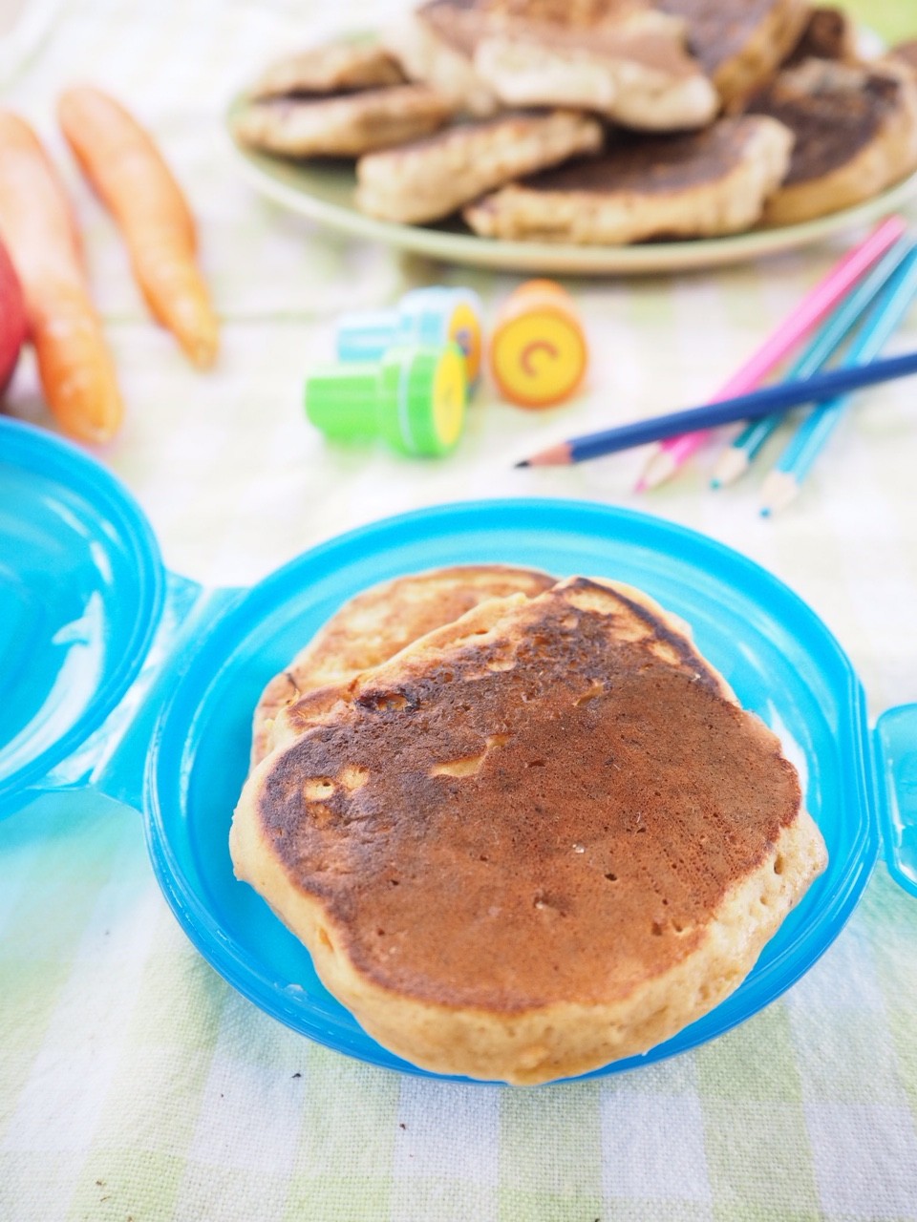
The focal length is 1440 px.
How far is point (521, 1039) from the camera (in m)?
0.213
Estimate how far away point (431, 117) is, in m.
0.414
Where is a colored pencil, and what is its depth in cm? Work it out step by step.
Pixel: (780, 344)
Opposite edges: (638, 490), (900, 219)
Size in the image = √((900 − 638)² + (490 − 219)²) = 377 px
Real size ≈ 9.6 cm
Distance from the camera = focal length × real size ÷ size in the image = 1440 × 9.6 ÷ 377 = 36.7 cm
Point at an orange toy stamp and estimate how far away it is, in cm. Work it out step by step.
Pixel: (538, 346)
Opposite edges: (535, 406), (542, 280)
Size in the image = √((542 − 535)² + (406 − 280)²) = 126 px
Real size ≈ 3.1 cm
Distance from the camera = focal length × real size ÷ size in the image = 1440 × 3.1 ÷ 126 = 35.4 cm
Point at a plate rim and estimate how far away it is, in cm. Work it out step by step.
Pixel: (376, 1054)
Opposite edges: (144, 815), (872, 803)
Size in the image = √((872 − 144)² + (815 − 803)²) = 728 px
Real size ≈ 11.8 cm
Distance from the camera = focal length × real size ÷ size in the image = 1440 × 11.8 ÷ 728 = 23.3 cm
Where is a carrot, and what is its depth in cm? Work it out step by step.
Pixel: (143, 213)
Opposite edges: (82, 86), (212, 362)
Size in the image = √((212 − 82)² + (362 − 86)²) = 305 px
Real size ≈ 9.0 cm
Distance from the camera = focal length × real size ÷ size in the image = 1440 × 9.0 ÷ 305 = 42.5 cm
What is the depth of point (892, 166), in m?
0.399
